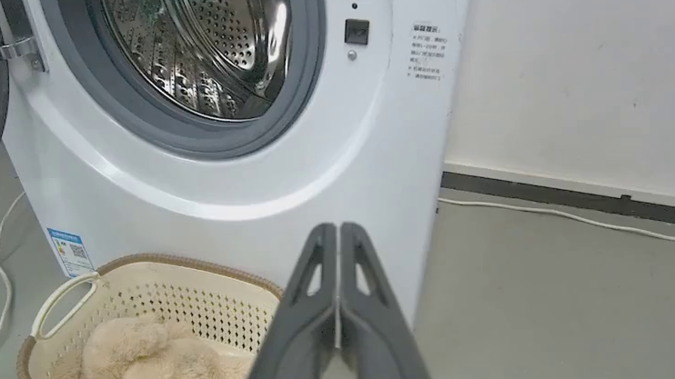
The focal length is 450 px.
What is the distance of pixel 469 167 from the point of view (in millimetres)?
1035

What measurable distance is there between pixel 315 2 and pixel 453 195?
28.35 inches

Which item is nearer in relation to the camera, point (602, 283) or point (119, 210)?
point (119, 210)

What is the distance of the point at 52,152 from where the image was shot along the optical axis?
1.987 ft

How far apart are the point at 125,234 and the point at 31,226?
1.491 ft

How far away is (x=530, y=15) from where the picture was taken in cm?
84.5

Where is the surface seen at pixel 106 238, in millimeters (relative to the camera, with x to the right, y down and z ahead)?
(-353, 75, 674)

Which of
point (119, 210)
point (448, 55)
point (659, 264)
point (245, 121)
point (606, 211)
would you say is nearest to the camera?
point (448, 55)

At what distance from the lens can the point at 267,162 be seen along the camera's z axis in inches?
20.91

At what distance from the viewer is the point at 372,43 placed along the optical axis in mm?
424

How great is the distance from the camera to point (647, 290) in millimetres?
809

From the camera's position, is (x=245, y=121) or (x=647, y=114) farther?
(x=647, y=114)

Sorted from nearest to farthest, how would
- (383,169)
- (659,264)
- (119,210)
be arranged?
(383,169)
(119,210)
(659,264)

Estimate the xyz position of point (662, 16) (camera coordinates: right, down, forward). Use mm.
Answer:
(564, -301, 788)

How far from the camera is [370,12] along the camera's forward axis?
16.17 inches

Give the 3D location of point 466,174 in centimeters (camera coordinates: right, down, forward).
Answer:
(29.6, -3.6, 104.4)

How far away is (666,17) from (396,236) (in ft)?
2.21

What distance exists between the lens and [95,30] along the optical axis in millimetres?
563

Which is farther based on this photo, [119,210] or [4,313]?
[4,313]

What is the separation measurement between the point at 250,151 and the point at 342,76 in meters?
0.15

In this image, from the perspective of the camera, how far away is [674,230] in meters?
0.95

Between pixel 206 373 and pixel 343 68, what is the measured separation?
0.40m

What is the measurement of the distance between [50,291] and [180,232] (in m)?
0.37
